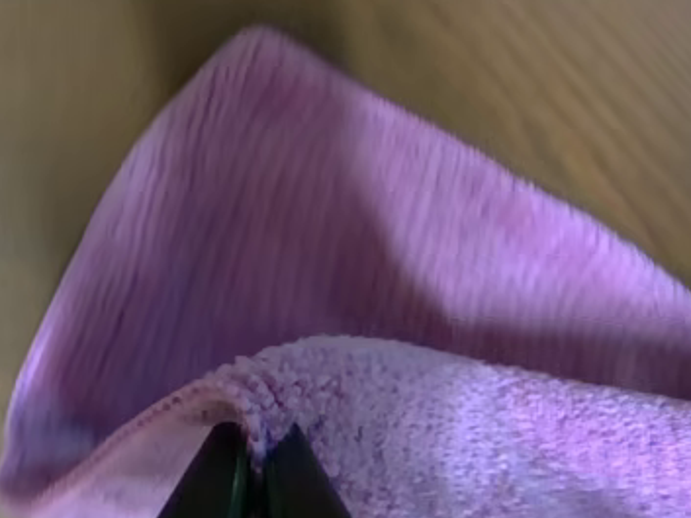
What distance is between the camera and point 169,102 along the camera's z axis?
0.616 feet

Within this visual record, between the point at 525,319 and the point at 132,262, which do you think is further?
the point at 525,319

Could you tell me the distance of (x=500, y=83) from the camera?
26.4 cm

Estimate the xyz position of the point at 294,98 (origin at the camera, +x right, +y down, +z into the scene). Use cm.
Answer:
(-1.7, -5.3, 20.8)

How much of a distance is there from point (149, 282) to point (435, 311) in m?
0.110

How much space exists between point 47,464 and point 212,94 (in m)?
0.119

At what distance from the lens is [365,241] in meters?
0.226

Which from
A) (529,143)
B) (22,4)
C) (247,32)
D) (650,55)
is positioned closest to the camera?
(22,4)

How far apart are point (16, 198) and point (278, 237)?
81mm

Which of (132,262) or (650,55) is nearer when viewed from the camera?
(132,262)

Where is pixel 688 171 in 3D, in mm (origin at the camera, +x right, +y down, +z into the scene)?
(166, -44, 335)

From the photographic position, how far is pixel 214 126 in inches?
7.60

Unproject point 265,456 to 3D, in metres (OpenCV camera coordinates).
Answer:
(-0.011, 0.025, 0.082)

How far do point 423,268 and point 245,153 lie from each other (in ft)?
0.267

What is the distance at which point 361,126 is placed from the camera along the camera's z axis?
223 mm

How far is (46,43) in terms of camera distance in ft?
0.548

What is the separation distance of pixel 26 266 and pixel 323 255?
9.5 centimetres

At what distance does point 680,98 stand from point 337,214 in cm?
20.8

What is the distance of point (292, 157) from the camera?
8.22 inches

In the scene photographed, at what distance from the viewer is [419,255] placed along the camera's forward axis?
0.239 m

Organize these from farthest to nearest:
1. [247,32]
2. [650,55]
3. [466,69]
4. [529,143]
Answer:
[650,55]
[529,143]
[466,69]
[247,32]

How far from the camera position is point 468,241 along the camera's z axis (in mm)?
252

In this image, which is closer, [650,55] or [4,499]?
[4,499]
